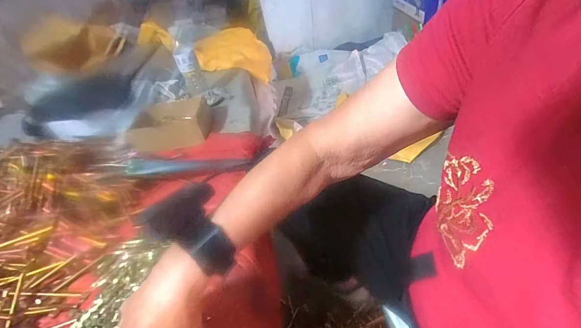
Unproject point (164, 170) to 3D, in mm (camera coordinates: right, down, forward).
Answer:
(-251, 13, 564)

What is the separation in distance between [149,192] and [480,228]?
591 mm

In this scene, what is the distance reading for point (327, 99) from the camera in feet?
5.311

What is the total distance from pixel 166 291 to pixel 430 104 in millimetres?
282

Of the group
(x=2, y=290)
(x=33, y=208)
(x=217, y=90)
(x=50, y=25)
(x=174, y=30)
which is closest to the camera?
(x=2, y=290)

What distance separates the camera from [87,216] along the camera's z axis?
0.543 metres

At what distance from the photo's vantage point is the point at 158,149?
0.739 metres

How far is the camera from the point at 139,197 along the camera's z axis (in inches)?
23.35

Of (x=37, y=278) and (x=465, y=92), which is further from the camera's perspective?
(x=37, y=278)

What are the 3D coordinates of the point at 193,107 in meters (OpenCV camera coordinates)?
(-0.281, -0.162, 0.820)

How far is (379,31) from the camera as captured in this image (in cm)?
181.5

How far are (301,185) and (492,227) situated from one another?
0.172 metres

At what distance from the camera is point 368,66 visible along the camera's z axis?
5.094 ft

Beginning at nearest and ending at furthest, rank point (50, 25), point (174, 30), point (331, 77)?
point (50, 25) < point (331, 77) < point (174, 30)

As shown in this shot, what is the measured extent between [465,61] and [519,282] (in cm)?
16.8

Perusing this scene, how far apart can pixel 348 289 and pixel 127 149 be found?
66.6 cm

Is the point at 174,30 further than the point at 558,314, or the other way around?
the point at 174,30

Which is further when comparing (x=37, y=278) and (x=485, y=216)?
(x=37, y=278)

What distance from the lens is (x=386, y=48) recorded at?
156.0cm

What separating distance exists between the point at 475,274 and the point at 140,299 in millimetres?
304

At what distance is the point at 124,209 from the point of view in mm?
568

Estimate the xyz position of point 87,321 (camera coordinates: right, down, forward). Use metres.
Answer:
(-0.278, 0.216, 0.389)

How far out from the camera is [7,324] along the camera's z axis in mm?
391
